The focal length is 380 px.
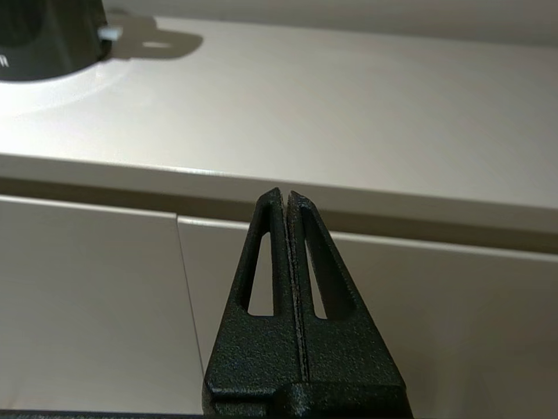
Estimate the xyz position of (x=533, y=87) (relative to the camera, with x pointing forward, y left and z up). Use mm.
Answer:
(395, -254, 123)

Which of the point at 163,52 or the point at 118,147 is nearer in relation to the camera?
the point at 118,147

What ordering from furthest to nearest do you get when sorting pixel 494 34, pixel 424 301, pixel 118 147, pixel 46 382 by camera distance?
pixel 46 382
pixel 494 34
pixel 424 301
pixel 118 147

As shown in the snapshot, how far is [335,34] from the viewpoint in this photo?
0.444 m

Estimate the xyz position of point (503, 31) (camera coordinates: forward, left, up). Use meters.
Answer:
(0.461, -0.263, 0.210)

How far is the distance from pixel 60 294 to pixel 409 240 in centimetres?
37.0

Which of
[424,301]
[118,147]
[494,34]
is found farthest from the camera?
[494,34]

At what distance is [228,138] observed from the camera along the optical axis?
0.310m

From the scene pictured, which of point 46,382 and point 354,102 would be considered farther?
point 46,382

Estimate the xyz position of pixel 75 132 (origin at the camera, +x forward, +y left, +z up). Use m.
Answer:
(0.302, 0.169, 0.063)

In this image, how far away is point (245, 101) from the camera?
1.136ft

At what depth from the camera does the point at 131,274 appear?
0.369 metres

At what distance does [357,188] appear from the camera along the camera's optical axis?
284 mm

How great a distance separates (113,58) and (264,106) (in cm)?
17.9

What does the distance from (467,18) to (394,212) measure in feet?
0.997

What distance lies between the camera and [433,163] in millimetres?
307

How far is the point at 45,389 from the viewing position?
64.1 centimetres

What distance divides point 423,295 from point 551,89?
0.802ft

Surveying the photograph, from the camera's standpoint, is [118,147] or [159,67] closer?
[118,147]

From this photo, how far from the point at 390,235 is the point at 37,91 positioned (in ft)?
1.135

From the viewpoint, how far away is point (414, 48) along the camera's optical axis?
432mm

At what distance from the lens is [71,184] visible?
302 millimetres

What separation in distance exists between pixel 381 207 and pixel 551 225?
0.423 ft
